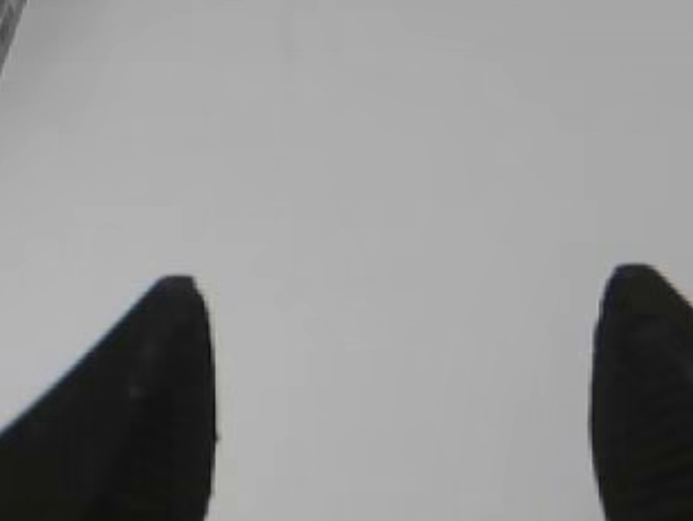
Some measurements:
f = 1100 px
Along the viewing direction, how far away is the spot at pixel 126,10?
438 mm
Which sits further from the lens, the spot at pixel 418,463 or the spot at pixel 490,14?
the spot at pixel 490,14
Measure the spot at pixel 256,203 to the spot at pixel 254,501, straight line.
104 mm
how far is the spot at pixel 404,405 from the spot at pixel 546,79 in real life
142 mm
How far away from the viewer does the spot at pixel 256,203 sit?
388 mm
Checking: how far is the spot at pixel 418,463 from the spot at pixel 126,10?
218 mm
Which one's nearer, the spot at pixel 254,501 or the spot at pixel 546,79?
the spot at pixel 254,501
